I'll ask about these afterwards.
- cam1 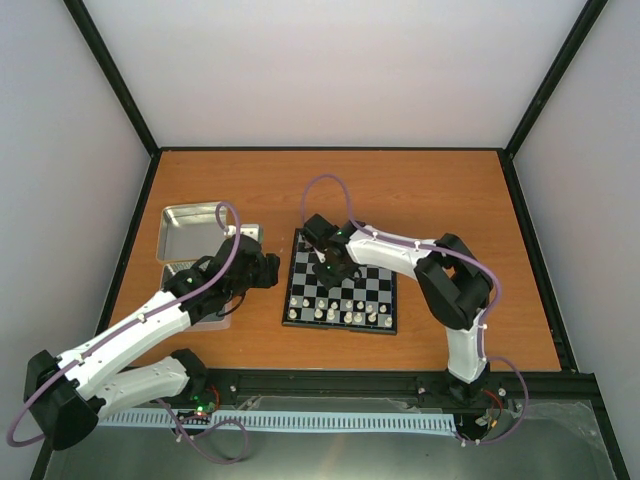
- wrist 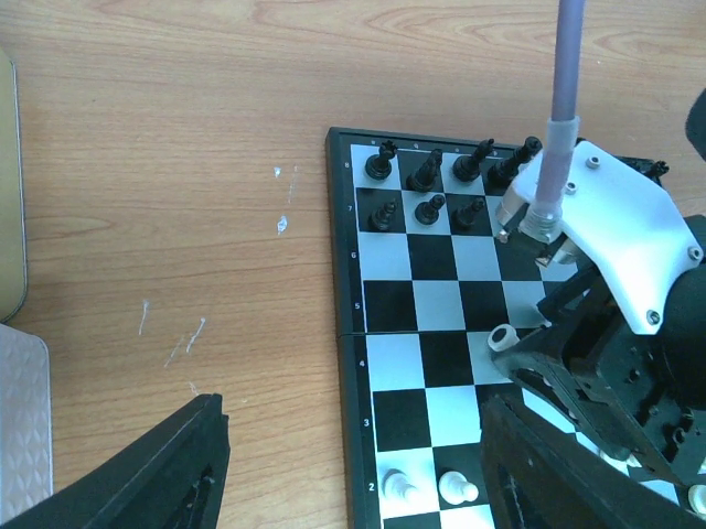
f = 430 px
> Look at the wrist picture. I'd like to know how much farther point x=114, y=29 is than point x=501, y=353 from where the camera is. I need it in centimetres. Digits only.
5.1
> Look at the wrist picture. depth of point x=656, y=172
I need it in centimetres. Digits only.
32.3
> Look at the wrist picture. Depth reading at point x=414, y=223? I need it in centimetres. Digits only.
28.2
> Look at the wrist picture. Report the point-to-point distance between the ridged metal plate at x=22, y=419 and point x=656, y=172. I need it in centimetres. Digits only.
42.1
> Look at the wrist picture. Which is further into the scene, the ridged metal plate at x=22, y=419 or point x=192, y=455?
ridged metal plate at x=22, y=419
